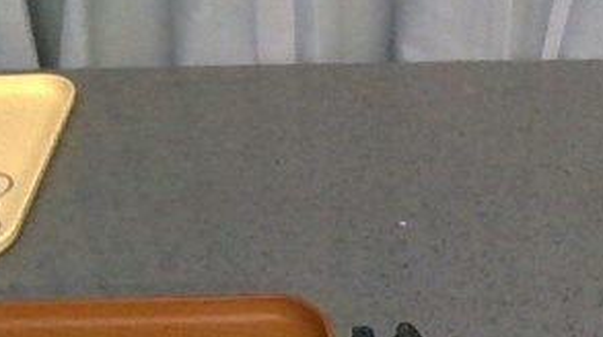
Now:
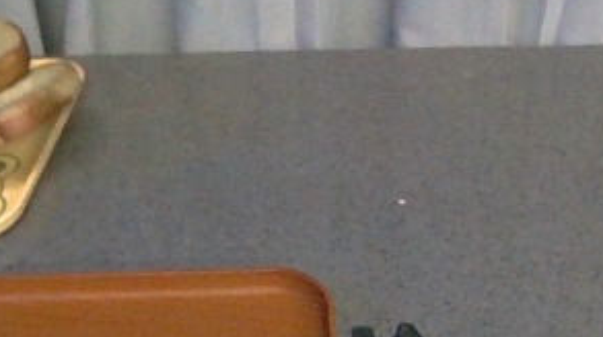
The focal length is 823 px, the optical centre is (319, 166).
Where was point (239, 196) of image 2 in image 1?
[237, 217]
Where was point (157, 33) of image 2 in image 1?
[154, 47]
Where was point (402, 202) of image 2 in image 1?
[403, 224]
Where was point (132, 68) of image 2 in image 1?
[129, 83]
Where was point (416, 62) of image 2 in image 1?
[418, 77]
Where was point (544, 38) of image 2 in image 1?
[547, 52]
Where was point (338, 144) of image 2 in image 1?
[338, 163]
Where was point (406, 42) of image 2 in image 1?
[407, 56]
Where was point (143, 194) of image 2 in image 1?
[138, 214]
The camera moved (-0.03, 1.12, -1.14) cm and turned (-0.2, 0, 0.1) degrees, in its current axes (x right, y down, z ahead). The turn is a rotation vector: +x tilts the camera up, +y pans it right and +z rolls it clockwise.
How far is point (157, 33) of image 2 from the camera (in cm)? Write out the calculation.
In image 1: (154, 47)
Lens distortion: small
Without the rotation = (154, 47) rotated by (0.2, 0, -0.1) degrees = (154, 44)
Disparity in y = 44 - 33 = 11 px
Pixels from centre = 44 - 166 = -122 px
Depth = (focal length * move down - pixels from centre * move ahead) / disparity = (823 * 1.12 - (-122) * (-1.14)) / 11 = (921.76 - 139.08) / 11 = 782.68 / 11 = 71.2 cm
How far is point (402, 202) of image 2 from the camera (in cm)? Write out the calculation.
In image 1: (403, 224)
Lens distortion: small
Without the rotation = (403, 224) rotated by (0.2, 0, -0.1) degrees = (403, 221)
Disparity in y = 221 - 202 = 19 px
Pixels from centre = 221 - 166 = 55 px
Depth = (focal length * move down - pixels from centre * move ahead) / disparity = (823 * 1.12 - 55 * (-1.14)) / 19 = (921.76 - (-62.7)) / 19 = 984.46 / 19 = 51.8 cm
